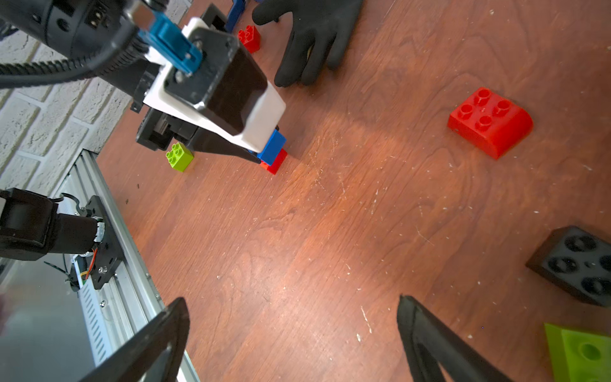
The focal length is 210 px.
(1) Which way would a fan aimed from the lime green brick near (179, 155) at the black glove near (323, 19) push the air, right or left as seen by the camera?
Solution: Right.
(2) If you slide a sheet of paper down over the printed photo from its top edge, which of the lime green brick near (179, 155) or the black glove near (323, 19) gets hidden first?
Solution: The black glove.
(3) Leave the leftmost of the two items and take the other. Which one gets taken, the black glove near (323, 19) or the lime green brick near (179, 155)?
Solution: The black glove.
